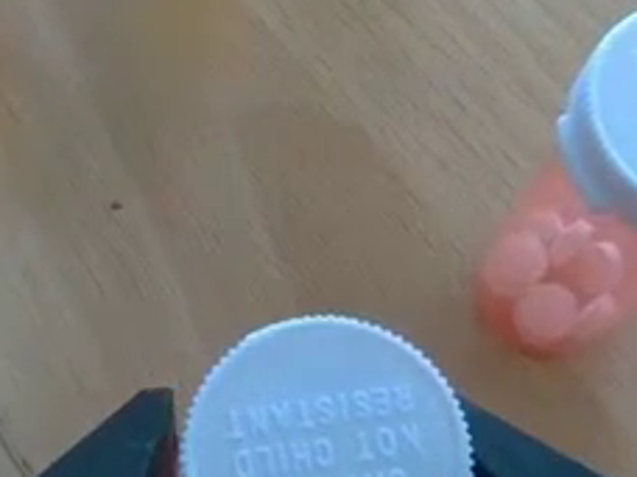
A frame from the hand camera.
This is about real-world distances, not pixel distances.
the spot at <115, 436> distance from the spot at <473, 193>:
3.5 in
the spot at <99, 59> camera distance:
6.5 in
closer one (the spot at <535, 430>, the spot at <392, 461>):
the spot at <392, 461>
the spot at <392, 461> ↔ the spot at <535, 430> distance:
2.8 in
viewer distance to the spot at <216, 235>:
6.1 in
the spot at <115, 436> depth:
3.4 in
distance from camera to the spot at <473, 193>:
6.3 in
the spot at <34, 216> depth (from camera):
6.0 in
